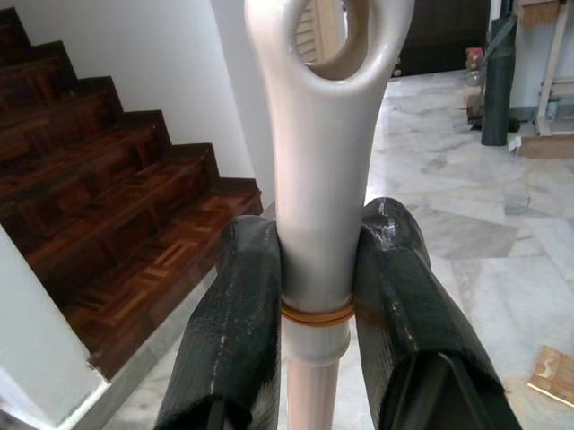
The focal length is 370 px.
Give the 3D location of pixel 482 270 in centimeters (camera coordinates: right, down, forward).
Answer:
(64.9, 19.1, 122.1)

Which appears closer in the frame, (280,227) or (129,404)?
(280,227)

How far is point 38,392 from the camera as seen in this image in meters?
0.85

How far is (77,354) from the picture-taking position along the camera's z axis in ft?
3.00

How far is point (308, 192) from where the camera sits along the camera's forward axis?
75mm

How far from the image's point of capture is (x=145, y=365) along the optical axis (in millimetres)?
1097

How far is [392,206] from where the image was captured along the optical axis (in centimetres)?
10.2

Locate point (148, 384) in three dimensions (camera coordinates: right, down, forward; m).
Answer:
(-0.420, 0.506, 1.074)

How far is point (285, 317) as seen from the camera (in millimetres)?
97

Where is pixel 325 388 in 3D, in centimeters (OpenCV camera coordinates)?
(1.2, 5.9, 12.3)

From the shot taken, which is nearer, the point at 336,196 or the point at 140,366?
the point at 336,196

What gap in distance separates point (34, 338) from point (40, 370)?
0.08m

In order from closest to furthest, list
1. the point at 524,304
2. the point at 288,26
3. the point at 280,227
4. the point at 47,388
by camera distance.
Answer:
the point at 288,26 < the point at 280,227 < the point at 47,388 < the point at 524,304

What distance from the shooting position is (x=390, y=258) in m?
0.08

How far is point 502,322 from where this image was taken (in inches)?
40.86

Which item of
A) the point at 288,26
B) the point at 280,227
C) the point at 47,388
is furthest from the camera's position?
the point at 47,388

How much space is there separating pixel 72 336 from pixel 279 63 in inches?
41.38

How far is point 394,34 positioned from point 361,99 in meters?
0.01

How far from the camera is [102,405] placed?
971 millimetres

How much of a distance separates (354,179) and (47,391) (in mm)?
1074

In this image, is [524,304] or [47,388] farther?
[524,304]
